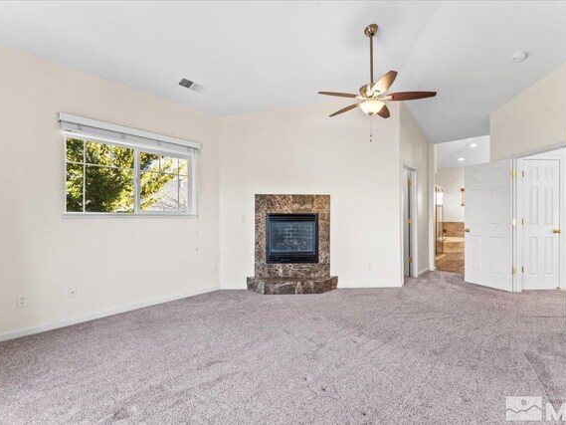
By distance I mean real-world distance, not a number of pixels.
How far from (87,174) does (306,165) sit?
2882mm

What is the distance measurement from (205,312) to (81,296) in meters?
1.30

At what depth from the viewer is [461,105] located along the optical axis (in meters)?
4.89

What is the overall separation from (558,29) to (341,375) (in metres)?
3.78

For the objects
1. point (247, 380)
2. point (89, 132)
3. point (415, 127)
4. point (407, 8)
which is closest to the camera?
point (247, 380)

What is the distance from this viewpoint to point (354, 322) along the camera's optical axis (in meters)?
3.22

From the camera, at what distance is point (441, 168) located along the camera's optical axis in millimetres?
11671

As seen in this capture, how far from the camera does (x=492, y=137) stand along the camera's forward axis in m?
5.14

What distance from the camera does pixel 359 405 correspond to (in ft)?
6.00

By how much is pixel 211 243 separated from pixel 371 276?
250 cm

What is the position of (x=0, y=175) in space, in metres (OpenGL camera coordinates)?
(-2.54, 0.33, -2.90)

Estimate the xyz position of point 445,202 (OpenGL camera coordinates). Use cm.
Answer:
(611, 37, -1172)

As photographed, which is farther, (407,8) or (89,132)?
(89,132)

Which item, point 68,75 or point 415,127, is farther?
point 415,127

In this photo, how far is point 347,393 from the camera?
1.94 m

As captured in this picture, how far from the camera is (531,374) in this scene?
6.99 ft

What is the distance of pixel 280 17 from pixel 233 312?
10.0ft

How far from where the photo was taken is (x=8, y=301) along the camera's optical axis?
9.64 feet

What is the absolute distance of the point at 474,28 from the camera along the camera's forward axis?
124 inches

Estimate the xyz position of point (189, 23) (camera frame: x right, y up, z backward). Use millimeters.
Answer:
(-819, 1660, -2792)

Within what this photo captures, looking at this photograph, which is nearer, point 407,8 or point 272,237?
point 407,8

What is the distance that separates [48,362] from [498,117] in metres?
6.37

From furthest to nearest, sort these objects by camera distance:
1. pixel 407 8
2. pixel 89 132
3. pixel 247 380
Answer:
pixel 89 132
pixel 407 8
pixel 247 380
